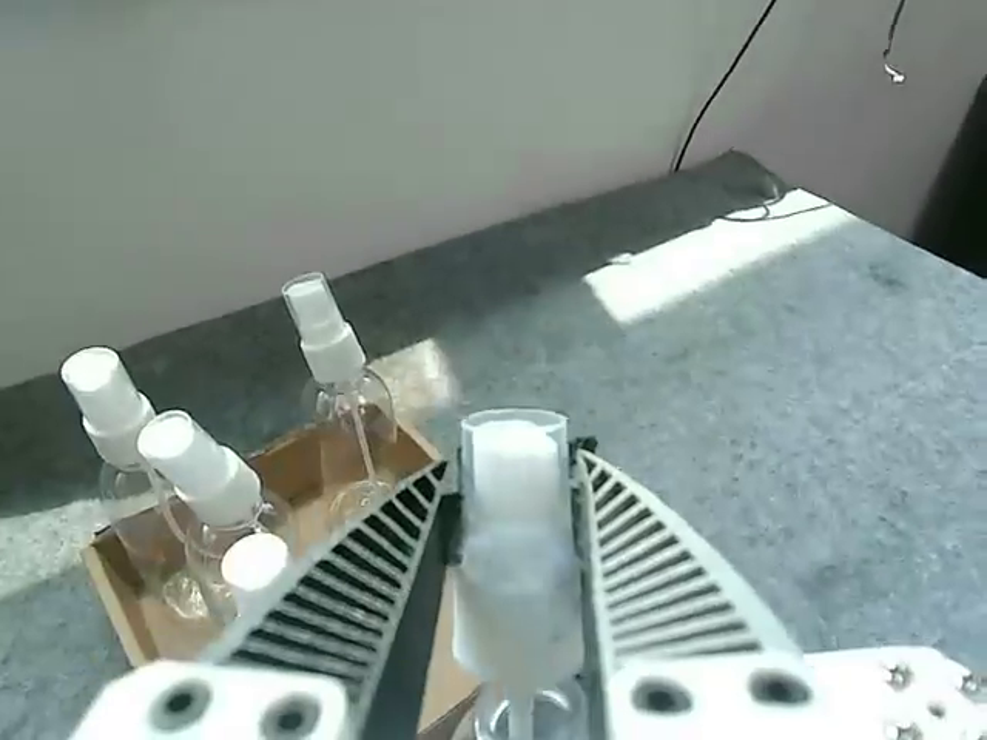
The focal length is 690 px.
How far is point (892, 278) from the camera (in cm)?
54.7
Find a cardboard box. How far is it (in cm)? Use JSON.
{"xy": [275, 466], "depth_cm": 35.1}
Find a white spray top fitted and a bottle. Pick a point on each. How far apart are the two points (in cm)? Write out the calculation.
White spray top fitted: at (330, 346), depth ~ 27.8 cm
Bottle: at (142, 509), depth ~ 27.0 cm
Offset in the image plane ~ 9.5 cm
Depth offset = 27.8 - 27.0 = 0.8 cm
Straight-line distance = sqrt(offset in the image plane**2 + depth offset**2) = sqrt(9.5**2 + 0.8**2) = 9.5 cm
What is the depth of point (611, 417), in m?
0.424
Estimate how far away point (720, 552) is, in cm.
35.6
